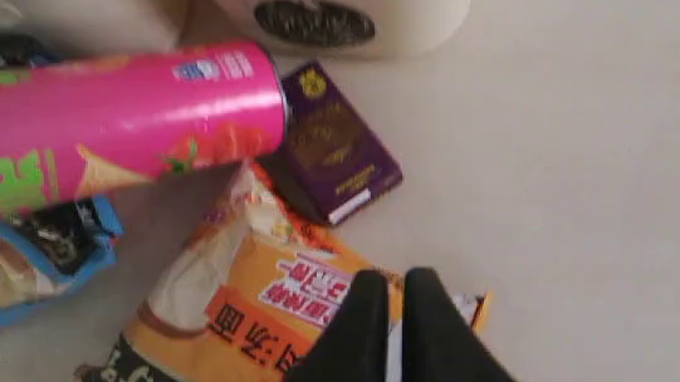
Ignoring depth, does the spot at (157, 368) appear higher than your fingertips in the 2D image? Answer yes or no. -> No
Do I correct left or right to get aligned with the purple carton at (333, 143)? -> left
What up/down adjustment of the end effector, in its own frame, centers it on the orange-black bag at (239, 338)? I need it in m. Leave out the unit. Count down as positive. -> 0.118
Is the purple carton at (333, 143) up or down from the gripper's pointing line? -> down
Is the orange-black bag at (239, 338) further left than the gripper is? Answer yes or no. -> Yes
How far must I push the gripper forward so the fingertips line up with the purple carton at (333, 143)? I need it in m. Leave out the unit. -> 0.222
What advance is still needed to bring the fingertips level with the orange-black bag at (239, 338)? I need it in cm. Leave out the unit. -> 14.6
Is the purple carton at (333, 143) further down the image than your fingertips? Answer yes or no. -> No
